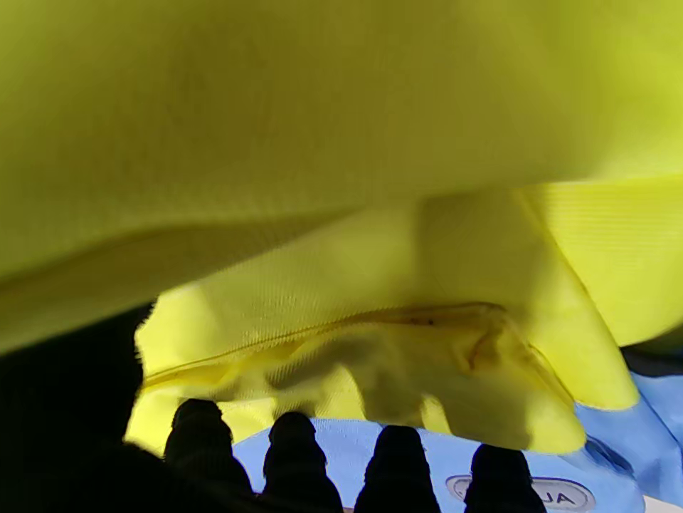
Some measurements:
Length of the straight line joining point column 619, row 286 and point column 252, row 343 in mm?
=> Around 100 millimeters, point to point.
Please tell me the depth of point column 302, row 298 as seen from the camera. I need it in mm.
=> The depth is 108 millimeters.
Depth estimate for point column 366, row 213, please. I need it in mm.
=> The depth is 94 millimeters.
